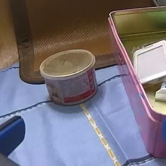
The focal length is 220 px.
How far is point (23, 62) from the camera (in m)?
0.473
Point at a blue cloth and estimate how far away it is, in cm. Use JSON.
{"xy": [56, 129], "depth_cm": 28.8}
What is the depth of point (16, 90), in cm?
38.4
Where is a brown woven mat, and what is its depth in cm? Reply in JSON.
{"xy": [79, 0], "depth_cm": 50.8}
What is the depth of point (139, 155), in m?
0.237
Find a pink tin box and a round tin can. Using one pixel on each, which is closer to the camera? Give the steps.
Pink tin box: pixel (138, 88), depth: about 24.4 cm
Round tin can: pixel (69, 77), depth: about 30.7 cm
Comparison: 24.4 < 30.7
Closer to the camera: pink tin box
